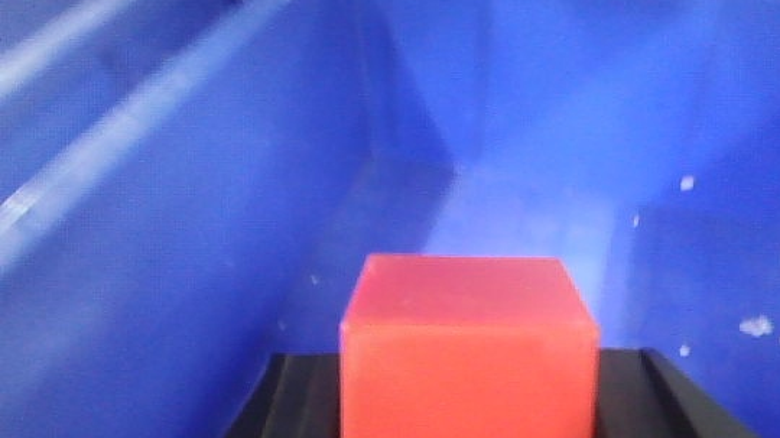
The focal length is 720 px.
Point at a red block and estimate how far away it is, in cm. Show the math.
Location: (470, 353)
Edges: (342, 402), (592, 408)
Size in pixels = sqrt((592 - 342)^2 + (408 - 402)^2) = 250 px
Actual size: about 3.4 cm
Distance = focal length * actual size / size in pixels = 720 * 3.4 / 250 = 9.8 cm
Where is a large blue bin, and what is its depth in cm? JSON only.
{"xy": [78, 18], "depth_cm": 34.8}
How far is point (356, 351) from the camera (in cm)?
9.5
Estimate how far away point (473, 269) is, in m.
0.116
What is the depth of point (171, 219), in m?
0.312
